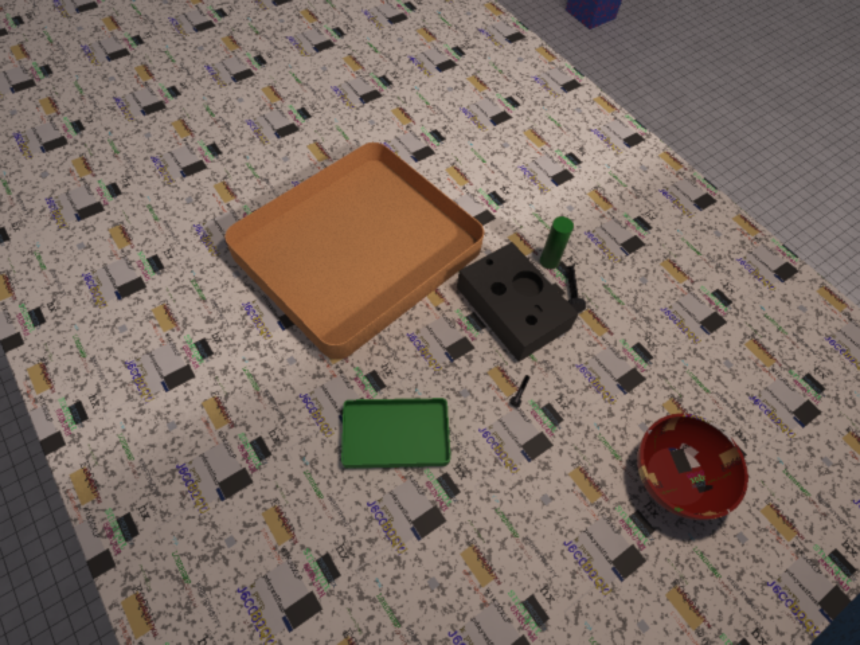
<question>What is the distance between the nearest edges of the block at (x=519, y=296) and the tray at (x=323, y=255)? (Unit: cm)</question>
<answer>2 centimeters.</answer>
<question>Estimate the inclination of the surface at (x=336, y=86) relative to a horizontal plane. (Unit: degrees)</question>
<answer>0°.</answer>
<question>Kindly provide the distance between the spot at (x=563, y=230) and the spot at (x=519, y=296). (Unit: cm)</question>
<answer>11 centimeters.</answer>
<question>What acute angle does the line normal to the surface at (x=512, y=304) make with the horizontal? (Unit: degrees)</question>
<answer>90°.</answer>
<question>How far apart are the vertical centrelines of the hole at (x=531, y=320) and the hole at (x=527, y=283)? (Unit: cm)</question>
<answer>6 centimeters.</answer>
